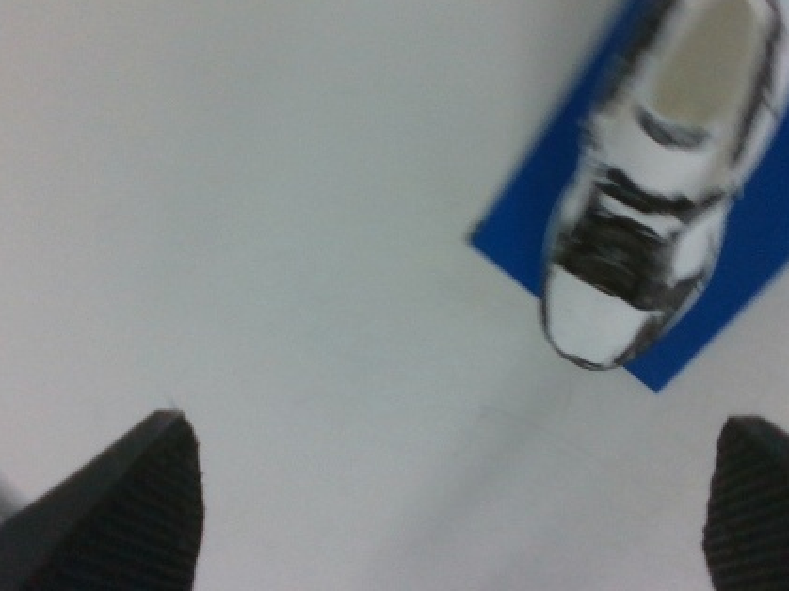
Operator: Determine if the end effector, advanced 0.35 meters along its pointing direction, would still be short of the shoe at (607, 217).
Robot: nope
